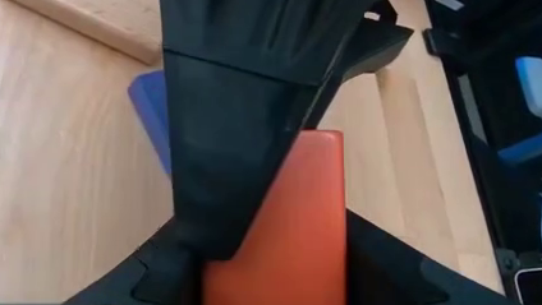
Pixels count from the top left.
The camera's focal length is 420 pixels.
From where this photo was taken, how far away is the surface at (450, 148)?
Approximately 33.7 cm.
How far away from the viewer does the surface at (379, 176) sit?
Approximately 27.7 cm.
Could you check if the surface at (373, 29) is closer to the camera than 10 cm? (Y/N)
N
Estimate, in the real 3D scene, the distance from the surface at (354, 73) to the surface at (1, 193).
approx 13.7 cm
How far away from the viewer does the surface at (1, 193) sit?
Somewhere near 14.9 cm.
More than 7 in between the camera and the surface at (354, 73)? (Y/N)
N
